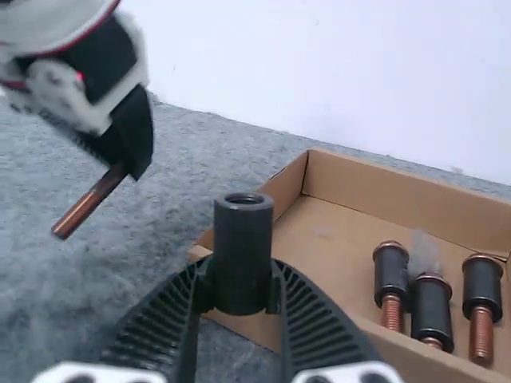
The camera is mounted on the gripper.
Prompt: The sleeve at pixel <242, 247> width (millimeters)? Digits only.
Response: 18

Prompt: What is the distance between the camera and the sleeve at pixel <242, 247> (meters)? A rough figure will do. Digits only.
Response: 0.11

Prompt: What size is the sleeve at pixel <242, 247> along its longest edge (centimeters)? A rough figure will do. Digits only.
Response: 4

